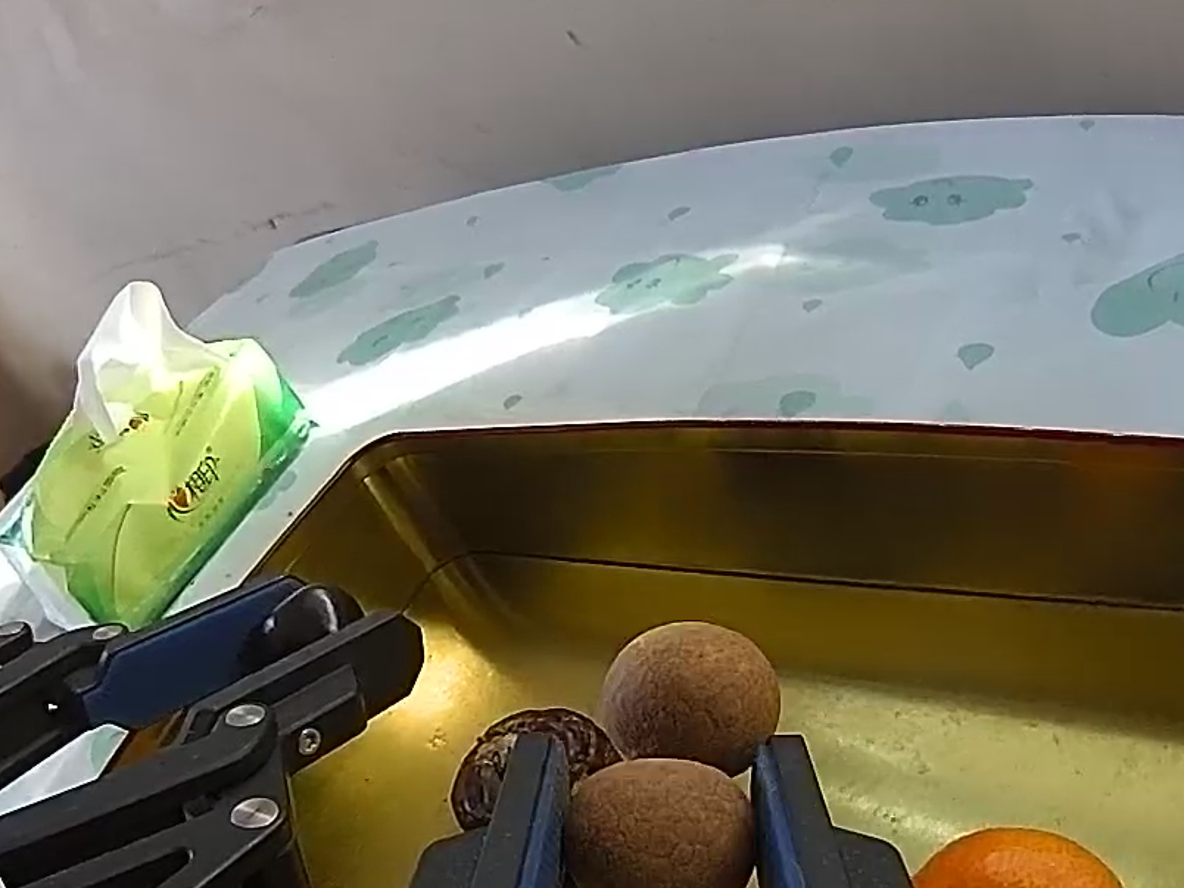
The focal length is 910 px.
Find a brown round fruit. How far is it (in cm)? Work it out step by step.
Position in the image: (688, 689)
Edges: (604, 681), (779, 706)
Size in pixels = sqrt((779 - 604)^2 + (706 - 681)^2) = 177 px
Real size ≈ 2.4 cm
Distance from the camera = focal length * real size / size in pixels = 910 * 2.4 / 177 = 12.3 cm
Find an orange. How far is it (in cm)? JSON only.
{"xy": [1024, 882], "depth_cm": 11.5}
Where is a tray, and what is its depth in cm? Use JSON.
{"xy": [1097, 636], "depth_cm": 17.5}
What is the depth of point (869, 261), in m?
0.323
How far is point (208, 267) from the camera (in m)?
1.091
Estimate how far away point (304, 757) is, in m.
0.144
